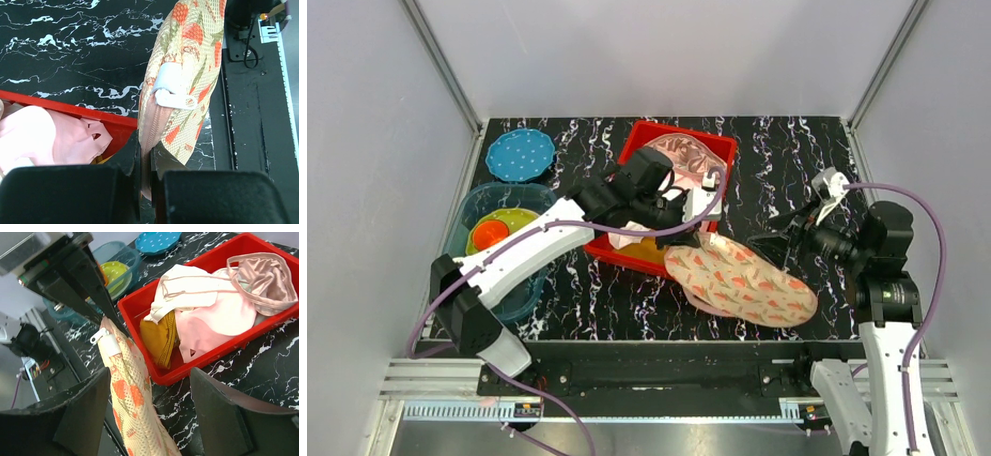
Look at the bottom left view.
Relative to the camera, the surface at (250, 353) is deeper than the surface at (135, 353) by 21.2 centimetres.
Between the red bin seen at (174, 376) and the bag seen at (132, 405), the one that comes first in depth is the bag.
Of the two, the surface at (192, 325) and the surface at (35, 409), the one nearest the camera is the surface at (35, 409).
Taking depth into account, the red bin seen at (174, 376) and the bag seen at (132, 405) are 20.5 centimetres apart.
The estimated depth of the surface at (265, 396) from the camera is 37.7 centimetres.
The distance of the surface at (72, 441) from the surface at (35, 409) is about 2.3 centimetres.
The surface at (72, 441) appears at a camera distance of 7.7 centimetres.
